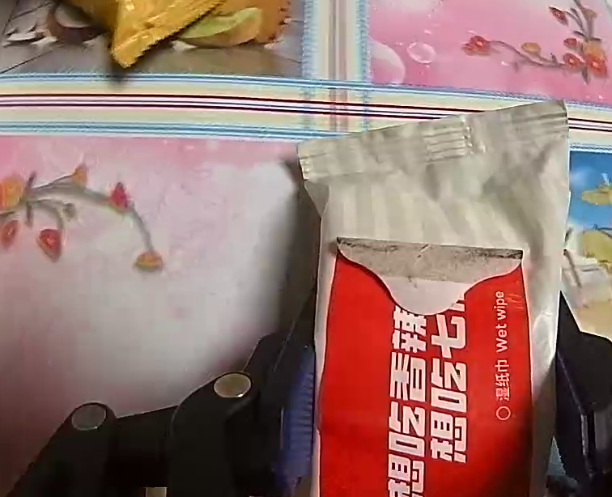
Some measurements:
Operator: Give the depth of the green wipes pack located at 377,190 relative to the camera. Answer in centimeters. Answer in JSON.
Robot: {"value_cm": null}
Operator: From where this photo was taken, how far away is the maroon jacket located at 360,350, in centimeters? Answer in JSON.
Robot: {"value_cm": null}
Operator: Does the photo show a red-and-white wet wipe pack? Answer in JSON.
Robot: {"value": true}
